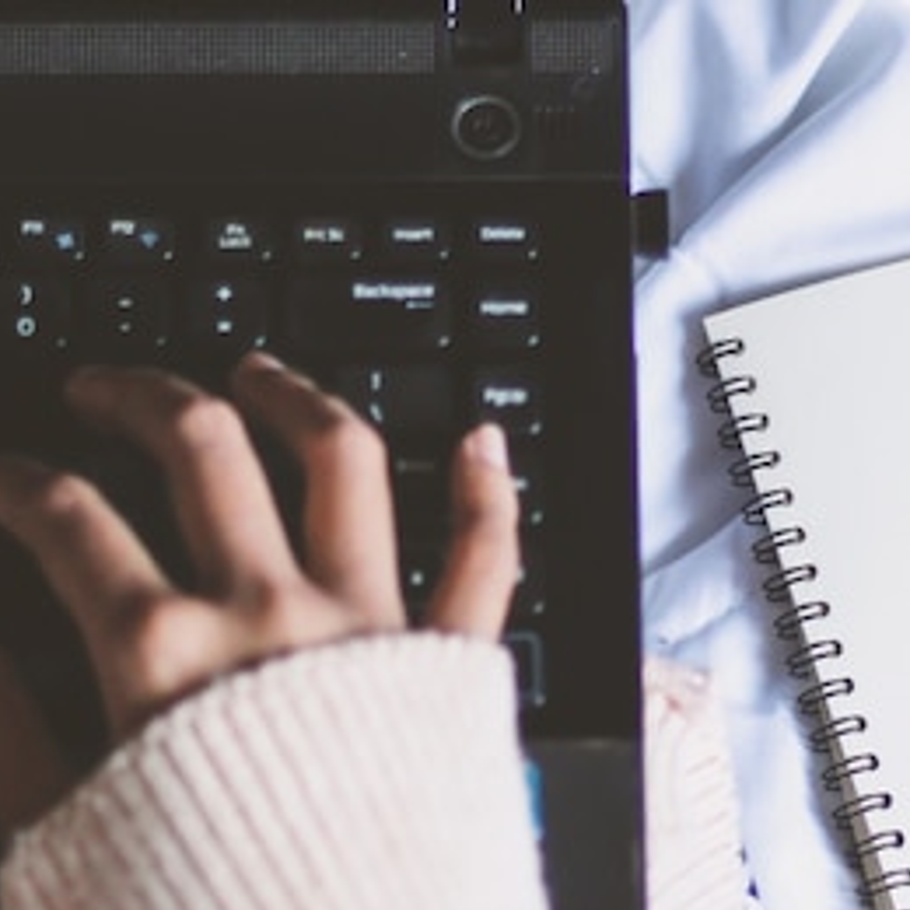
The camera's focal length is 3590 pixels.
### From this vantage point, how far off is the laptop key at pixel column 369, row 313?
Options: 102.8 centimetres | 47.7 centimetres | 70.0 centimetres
70.0 centimetres

